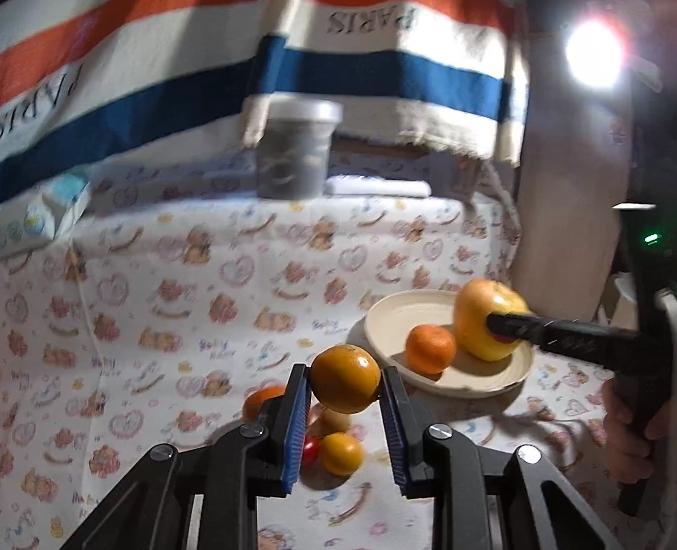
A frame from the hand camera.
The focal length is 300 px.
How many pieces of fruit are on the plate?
There are two pieces of fruit on the plate.
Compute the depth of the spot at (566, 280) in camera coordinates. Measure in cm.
38.6cm
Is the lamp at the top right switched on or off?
The lamp is switched on.
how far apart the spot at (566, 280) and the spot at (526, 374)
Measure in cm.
25.6cm
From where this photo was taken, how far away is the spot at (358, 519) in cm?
14.4cm
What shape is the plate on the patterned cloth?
Round
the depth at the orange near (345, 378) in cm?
10.6cm
